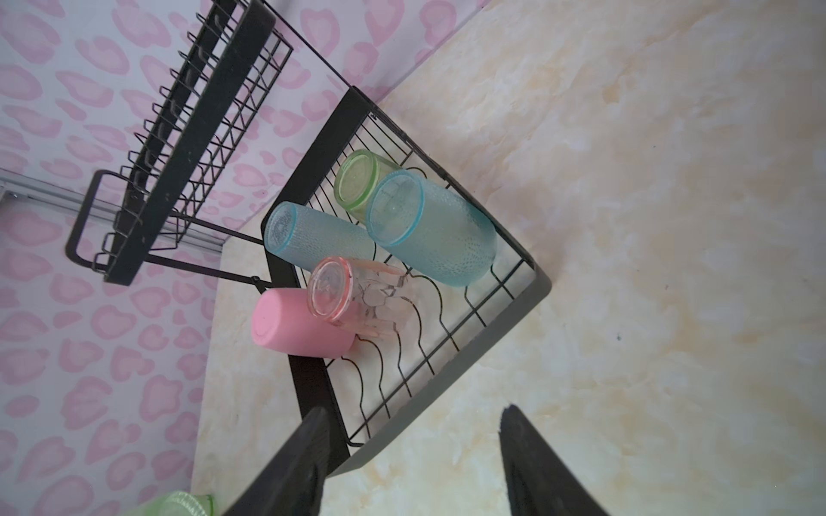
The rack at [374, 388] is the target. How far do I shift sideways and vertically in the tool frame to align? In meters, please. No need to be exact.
Aligning the claw with the rack at [374, 388] in gripper coordinates takes 0.04 m to the left and 0.19 m down.

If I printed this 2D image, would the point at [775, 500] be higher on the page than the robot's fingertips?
No.

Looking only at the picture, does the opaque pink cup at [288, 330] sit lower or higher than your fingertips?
The opaque pink cup at [288, 330] is higher in the picture.

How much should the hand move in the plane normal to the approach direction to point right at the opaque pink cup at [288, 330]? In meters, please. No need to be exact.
Move the gripper 0.13 m to the left and 0.11 m down.

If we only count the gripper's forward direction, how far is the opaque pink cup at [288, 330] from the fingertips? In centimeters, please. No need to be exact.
About 18 cm, forward only.

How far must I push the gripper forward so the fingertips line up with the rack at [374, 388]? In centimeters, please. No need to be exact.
18 cm ahead.

